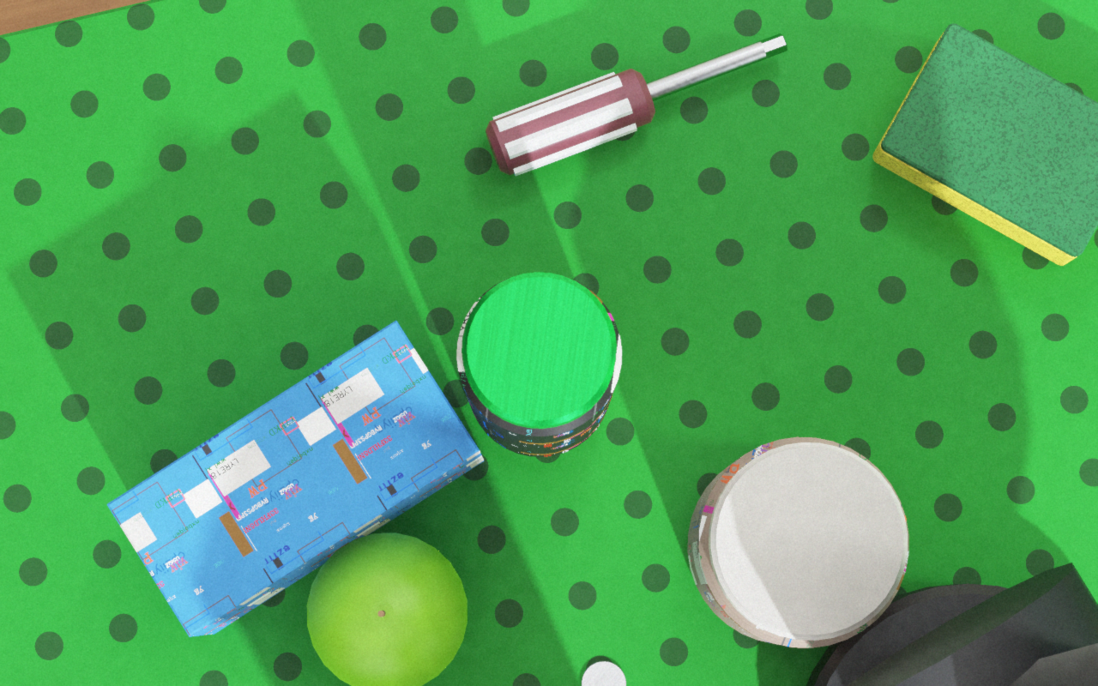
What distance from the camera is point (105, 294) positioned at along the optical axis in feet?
3.301

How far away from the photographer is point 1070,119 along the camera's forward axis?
3.224ft

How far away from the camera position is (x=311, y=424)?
0.927m

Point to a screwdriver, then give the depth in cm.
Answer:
[601, 110], 98.9 cm

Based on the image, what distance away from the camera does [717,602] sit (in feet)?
3.013

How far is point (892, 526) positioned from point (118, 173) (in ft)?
1.189

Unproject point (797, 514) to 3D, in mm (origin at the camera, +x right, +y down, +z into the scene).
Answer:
(94, 65, 899)

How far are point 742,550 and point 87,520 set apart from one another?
285 mm

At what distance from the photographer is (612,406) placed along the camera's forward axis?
1.002m

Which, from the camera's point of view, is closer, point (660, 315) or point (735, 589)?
point (735, 589)

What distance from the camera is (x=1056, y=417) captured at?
1.002 m

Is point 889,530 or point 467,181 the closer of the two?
point 889,530

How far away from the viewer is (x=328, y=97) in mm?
1015

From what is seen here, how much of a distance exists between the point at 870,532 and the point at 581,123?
21.6cm

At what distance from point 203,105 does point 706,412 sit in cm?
25.1

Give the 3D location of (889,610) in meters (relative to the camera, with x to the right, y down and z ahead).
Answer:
(0.138, 0.108, 0.960)

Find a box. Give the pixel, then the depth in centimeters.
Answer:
(295, 482), 92.5 centimeters

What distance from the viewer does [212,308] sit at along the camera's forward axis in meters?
1.006
